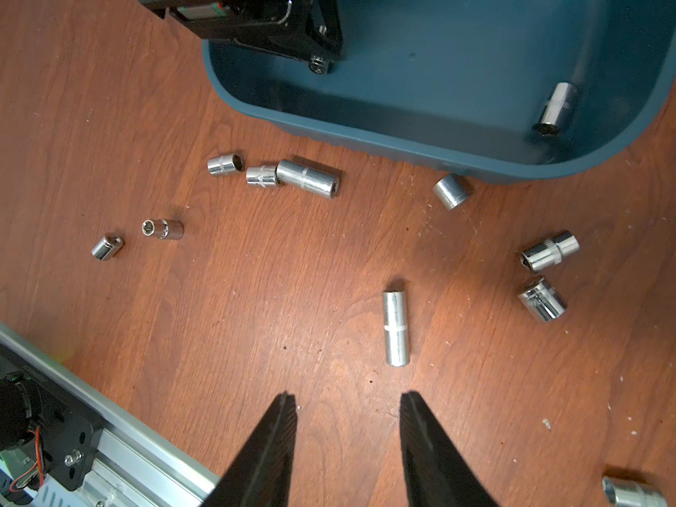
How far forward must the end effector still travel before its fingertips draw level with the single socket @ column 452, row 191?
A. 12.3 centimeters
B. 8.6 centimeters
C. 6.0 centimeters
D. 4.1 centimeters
A.

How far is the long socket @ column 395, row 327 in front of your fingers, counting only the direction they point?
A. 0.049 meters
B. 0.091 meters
B.

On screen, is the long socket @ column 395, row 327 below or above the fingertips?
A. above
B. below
A.

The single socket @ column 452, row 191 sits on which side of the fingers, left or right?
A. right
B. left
A.

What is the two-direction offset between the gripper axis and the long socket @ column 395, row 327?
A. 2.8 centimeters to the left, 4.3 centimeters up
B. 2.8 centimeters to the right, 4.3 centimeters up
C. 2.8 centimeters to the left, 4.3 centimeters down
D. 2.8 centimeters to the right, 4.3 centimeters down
D.

